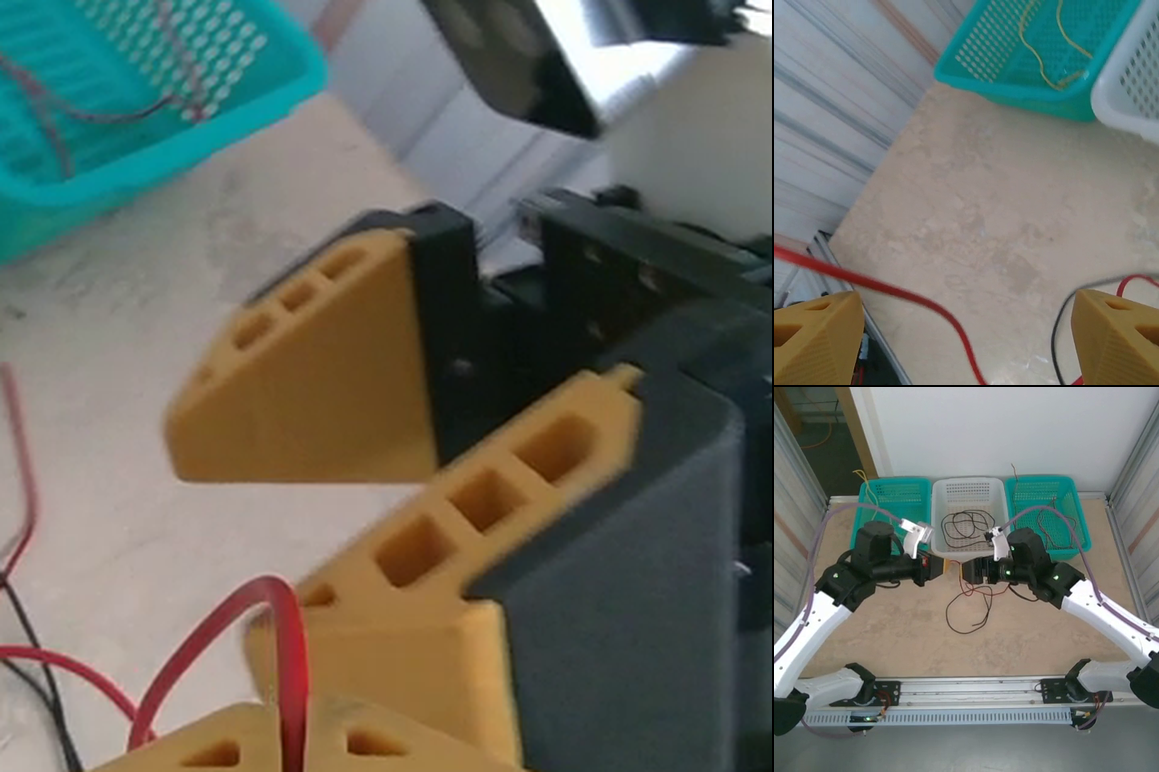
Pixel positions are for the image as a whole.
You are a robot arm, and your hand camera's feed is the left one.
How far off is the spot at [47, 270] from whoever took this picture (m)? ~0.506 meters.
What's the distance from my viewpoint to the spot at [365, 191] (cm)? ~71.2 centimeters.
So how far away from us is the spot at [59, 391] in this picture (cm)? ~47.1 centimeters.
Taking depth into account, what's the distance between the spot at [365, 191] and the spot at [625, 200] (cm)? ~53.8 centimeters.
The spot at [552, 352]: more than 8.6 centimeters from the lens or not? Yes.
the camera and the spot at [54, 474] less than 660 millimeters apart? Yes.
